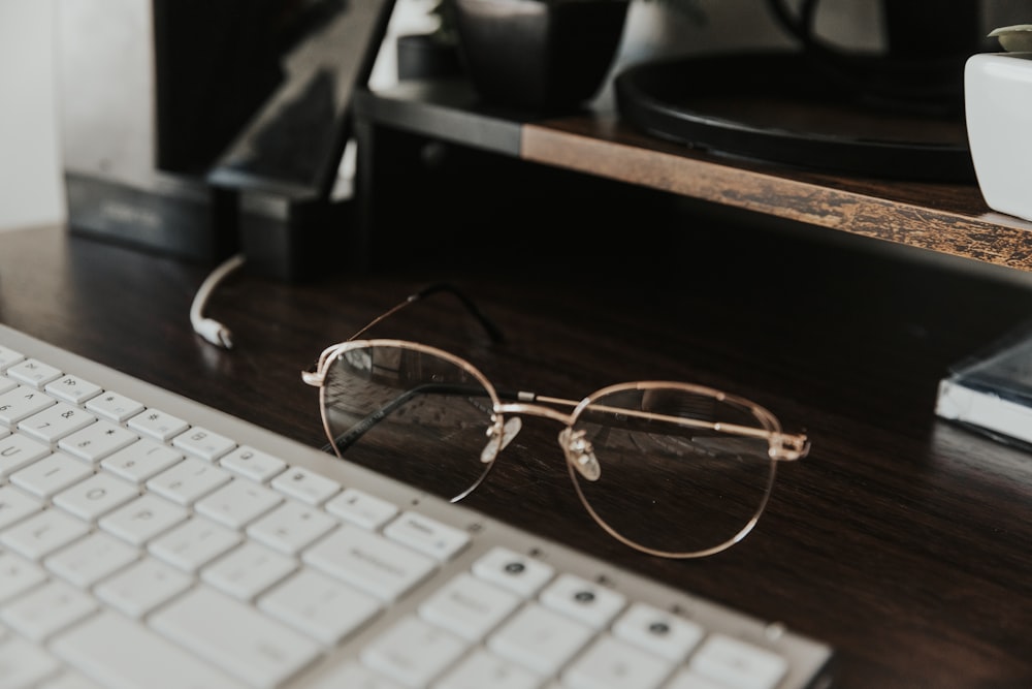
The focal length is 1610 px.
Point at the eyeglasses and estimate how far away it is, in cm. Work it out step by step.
Location: (604, 438)
Endpoints: (302, 376), (773, 483)
Size in pixels = √((773 - 302)² + (483 - 376)²) = 483 px
Real size ≈ 12.4 cm
Distance from the camera = focal length · real size / size in pixels = 1610 · 12.4 / 483 = 41.3 cm
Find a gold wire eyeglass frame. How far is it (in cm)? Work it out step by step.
Location: (570, 437)
Endpoints: (322, 354), (801, 458)
Size in pixels = √((801 - 322)² + (458 - 354)²) = 490 px
Real size ≈ 12.5 cm
Distance from the camera = focal length · real size / size in pixels = 1610 · 12.5 / 490 = 41.1 cm
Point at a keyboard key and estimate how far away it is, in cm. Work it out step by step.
Location: (369, 562)
Endpoints: (309, 549), (426, 576)
Size in pixels = √((426 - 309)² + (576 - 549)²) = 120 px
Real size ≈ 2.6 cm
Distance from the camera = focal length · real size / size in pixels = 1610 · 2.6 / 120 = 34.9 cm
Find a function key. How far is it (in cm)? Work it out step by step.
Location: (513, 571)
Endpoints: (475, 562), (550, 578)
Size in pixels = √((550 - 475)² + (578 - 562)²) = 77 px
Real size ≈ 1.7 cm
Distance from the camera = focal length · real size / size in pixels = 1610 · 1.7 / 77 = 35.5 cm
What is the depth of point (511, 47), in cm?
51.0
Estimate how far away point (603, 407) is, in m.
0.41
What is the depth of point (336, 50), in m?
0.56
